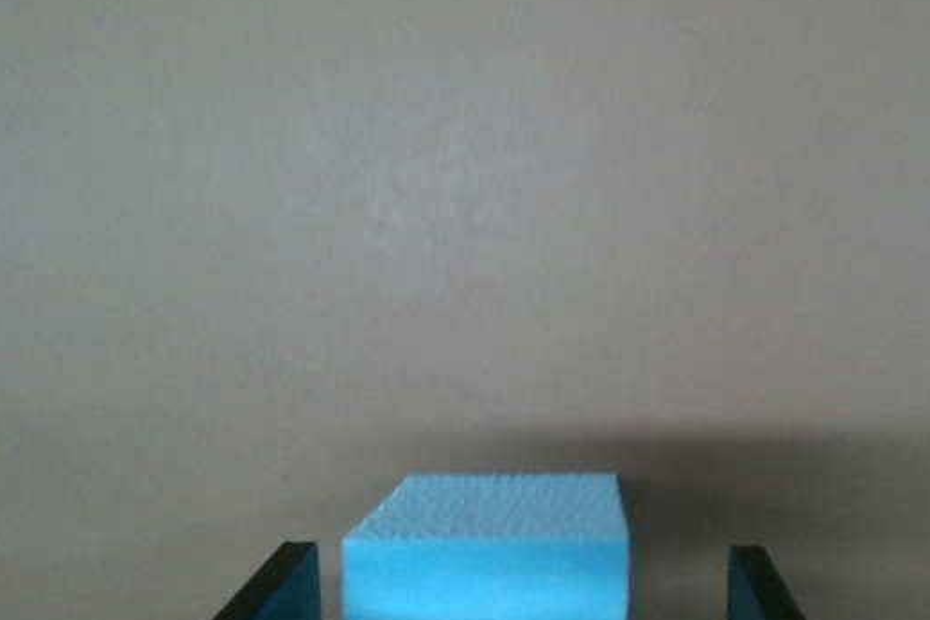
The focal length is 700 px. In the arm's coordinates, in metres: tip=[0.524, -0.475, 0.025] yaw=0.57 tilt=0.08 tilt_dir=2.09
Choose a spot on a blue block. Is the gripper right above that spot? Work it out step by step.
Blue block: at (488, 592)
Spot straight below the gripper: (526, 558)
Error right in the image: about -0.005 m
Error up in the image: about 0.008 m (measured parallel to the ground, though from here the point appears below the landing spot)
Image right, in the arm's axes = (cos(yaw), sin(yaw)) = (cos(0.57), sin(0.57)) = (0.842, 0.540)
Image up, in the arm's axes = (-sin(yaw), cos(yaw)) = (-0.540, 0.842)
Move = error right * image right + error up * image up = -0.005 * (0.842, 0.540) + 0.008 * (-0.540, 0.842) = (-0.009, 0.004) m
Goal = tip + move = (0.524, -0.475) + (-0.009, 0.004) = (0.515, -0.471) m
Distance to move = sqrt((-0.009)^2 + 0.004^2) = 0.010 m
Lined up (within 0.02 m)? 0.010 < 0.02, so yes
